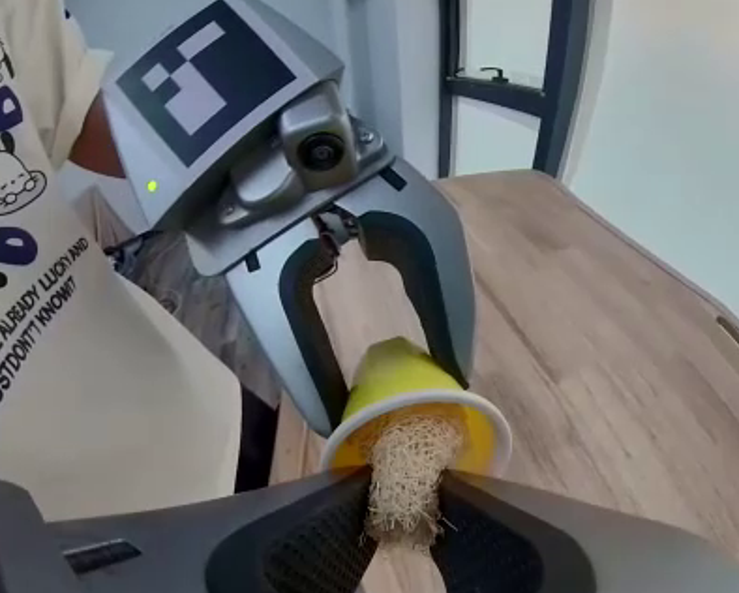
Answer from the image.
Between the surface at [462, 387] and the surface at [589, 368], what's the distance? Use a full sentence.
The distance separating the surface at [462, 387] and the surface at [589, 368] is roughly 10.6 inches.
What's the distance from my viewpoint to the surface at [282, 107]? Use a full sentence.
In this image, the depth of the surface at [282, 107] is roughly 3.7 inches.
Quick one: depth of the surface at [462, 387]? Use a full sentence.
The surface at [462, 387] appears at a camera distance of 4.7 inches.
Tell me the distance from the viewpoint to the surface at [589, 368]. Use a full sentence.
The distance between the lens and the surface at [589, 368] is 10.6 inches.
